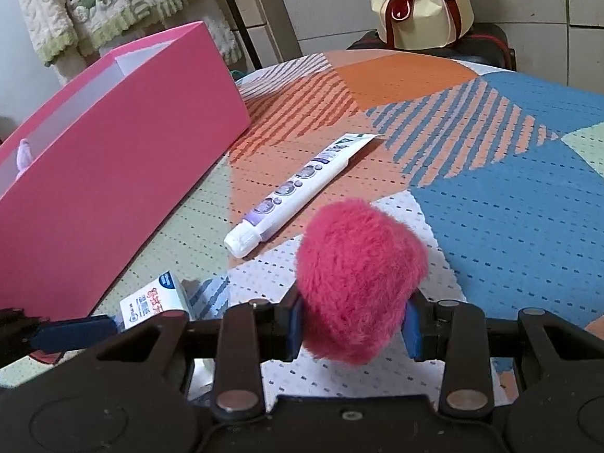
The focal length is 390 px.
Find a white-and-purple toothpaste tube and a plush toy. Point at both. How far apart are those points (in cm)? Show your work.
White-and-purple toothpaste tube: pixel (260, 223), depth ≈ 23.7 cm
Plush toy: pixel (361, 261), depth ≈ 11.7 cm
Difference in the image plane ≈ 5.9 cm
Depth difference = 23.7 - 11.7 = 12.0 cm
Distance = sqrt(difference in the image plane^2 + depth difference^2) = sqrt(5.9^2 + 12.0^2) = 13.4 cm
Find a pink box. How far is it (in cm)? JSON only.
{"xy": [124, 141], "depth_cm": 24.9}
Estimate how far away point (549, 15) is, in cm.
72.7
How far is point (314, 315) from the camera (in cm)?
11.8
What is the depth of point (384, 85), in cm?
36.9
